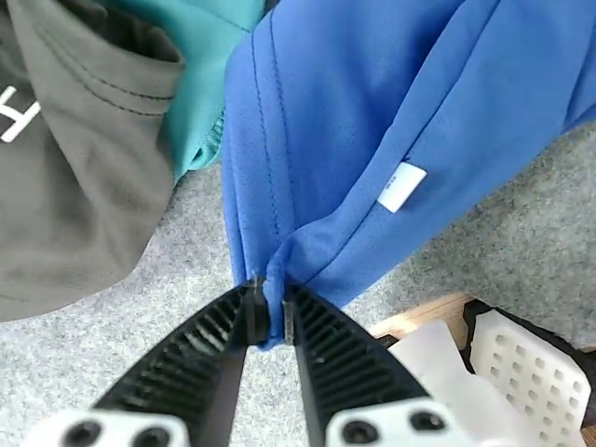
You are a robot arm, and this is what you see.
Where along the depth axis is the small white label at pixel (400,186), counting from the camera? Roughly 0.126 metres.
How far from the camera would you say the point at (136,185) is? Roughly 0.163 metres.
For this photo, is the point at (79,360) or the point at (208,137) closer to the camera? The point at (208,137).
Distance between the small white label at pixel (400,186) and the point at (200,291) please Roughly 0.138 metres.
